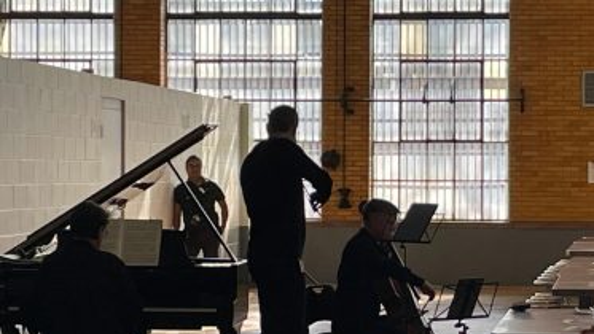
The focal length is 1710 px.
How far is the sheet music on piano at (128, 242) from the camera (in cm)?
943.8
